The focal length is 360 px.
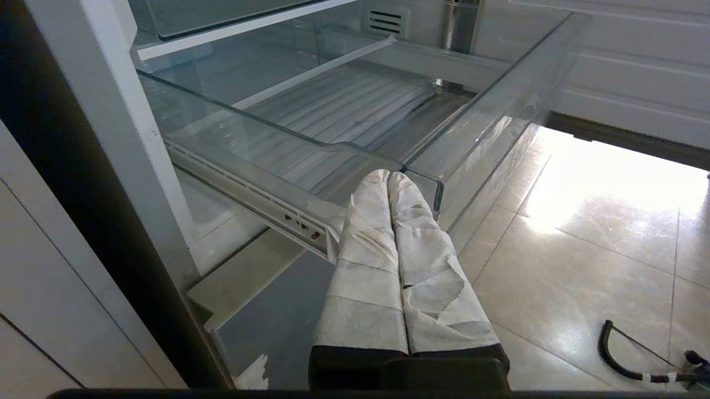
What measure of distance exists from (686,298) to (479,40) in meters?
1.317

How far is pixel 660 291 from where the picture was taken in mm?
1258

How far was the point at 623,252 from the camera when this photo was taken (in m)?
1.374

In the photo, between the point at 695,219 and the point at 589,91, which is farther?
the point at 695,219

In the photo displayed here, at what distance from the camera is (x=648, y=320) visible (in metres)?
1.181

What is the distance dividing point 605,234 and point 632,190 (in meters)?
0.361

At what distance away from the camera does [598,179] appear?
1655 mm

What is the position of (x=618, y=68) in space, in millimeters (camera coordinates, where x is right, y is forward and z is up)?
(355, 468, 181)

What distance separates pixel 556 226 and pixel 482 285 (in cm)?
46.6

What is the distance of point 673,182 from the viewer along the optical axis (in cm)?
164.9

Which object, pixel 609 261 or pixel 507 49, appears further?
pixel 609 261

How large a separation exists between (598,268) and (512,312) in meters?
0.419

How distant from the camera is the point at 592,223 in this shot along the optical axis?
1474 millimetres

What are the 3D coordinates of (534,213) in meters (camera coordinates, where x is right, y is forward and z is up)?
(0.779, 1.512, -0.037)

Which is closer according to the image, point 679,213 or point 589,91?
point 589,91

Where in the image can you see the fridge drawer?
(310, 118)

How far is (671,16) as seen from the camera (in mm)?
423

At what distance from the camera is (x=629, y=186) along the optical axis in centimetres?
162.7
